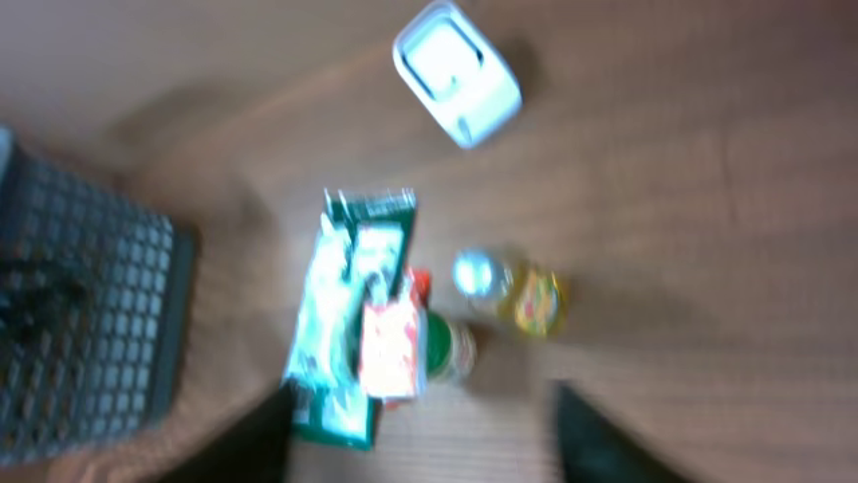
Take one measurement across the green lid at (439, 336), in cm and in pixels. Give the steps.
True span ≈ 4.8 cm
Edges: (438, 372), (440, 317)
Span in the image = √((440 - 438)² + (372 - 317)²) = 55 px
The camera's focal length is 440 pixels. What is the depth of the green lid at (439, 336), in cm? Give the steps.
Depth = focal length · true span / span in the image = 440 · 4.8 / 55 = 38.4 cm
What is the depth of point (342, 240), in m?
0.556
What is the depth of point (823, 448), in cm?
29.6
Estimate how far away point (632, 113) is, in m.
0.428
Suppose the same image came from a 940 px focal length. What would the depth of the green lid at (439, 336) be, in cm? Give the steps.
Depth = focal length · true span / span in the image = 940 · 4.8 / 55 = 82.0 cm
